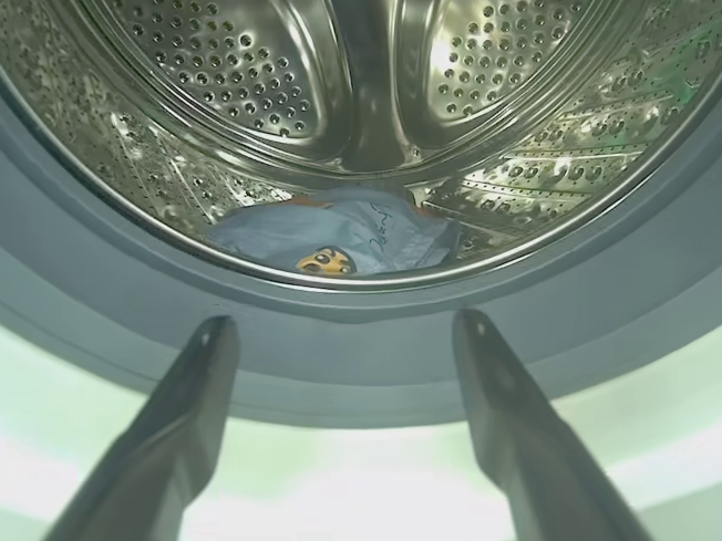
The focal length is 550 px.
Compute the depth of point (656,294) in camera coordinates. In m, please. 0.201 m
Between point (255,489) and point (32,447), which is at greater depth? point (255,489)
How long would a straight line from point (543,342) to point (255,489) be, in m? 0.145 m
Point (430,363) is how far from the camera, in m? 0.226 m
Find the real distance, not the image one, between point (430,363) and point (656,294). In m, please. 0.088 m
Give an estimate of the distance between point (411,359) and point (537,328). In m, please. 0.052 m
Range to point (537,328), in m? 0.223 m
